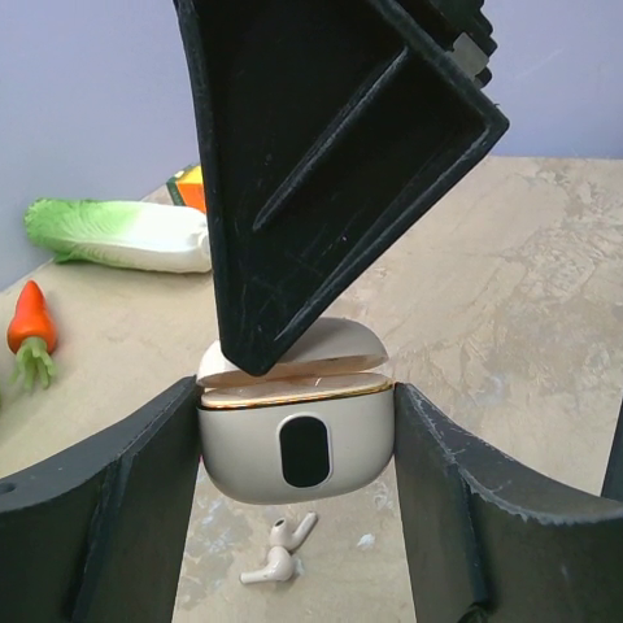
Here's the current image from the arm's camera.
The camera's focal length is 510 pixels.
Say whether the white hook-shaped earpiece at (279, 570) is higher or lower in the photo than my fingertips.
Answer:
lower
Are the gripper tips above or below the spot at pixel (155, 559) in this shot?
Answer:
above
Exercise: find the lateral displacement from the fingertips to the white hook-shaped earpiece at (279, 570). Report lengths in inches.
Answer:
0.7 left
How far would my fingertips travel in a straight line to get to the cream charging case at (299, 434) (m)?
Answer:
0.021
